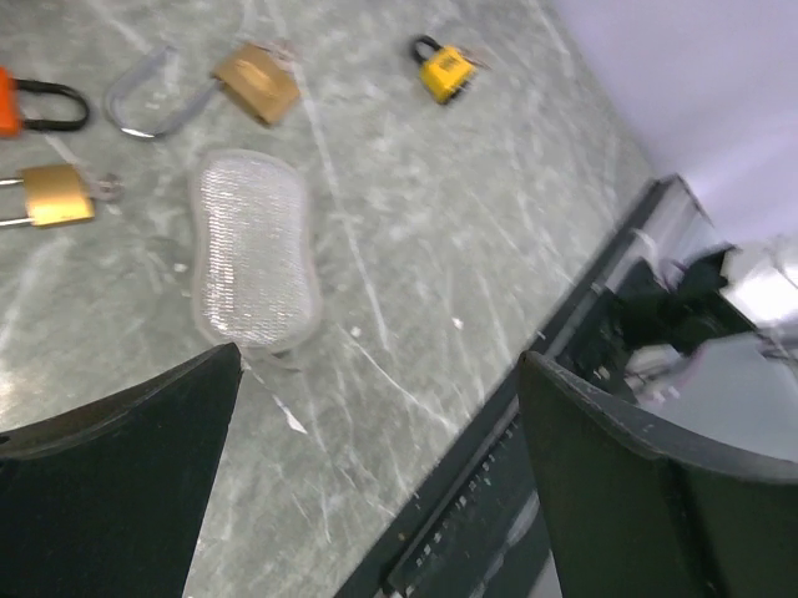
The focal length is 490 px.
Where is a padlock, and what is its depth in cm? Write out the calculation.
Location: (447, 74)
Endpoints: (422, 80), (456, 47)
Size in pixels = √((456 − 422)² + (80 − 47)²) = 47 px
Physical size ≈ 4.8 cm
Depth = focal length × physical size / size in pixels = 490 × 4.8 / 47 = 50.0 cm
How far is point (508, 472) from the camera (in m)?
0.457
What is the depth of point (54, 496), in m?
0.070
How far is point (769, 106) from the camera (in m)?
0.597
